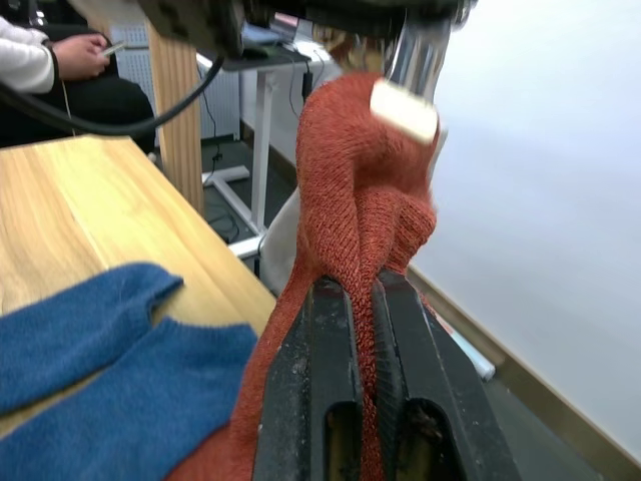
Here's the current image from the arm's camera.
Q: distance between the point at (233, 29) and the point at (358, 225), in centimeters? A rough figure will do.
8cm

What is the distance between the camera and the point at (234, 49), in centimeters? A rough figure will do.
13cm

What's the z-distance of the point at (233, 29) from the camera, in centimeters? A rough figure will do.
12cm

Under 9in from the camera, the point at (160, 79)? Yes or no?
No

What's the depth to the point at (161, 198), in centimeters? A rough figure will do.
41cm

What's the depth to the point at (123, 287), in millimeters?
298mm

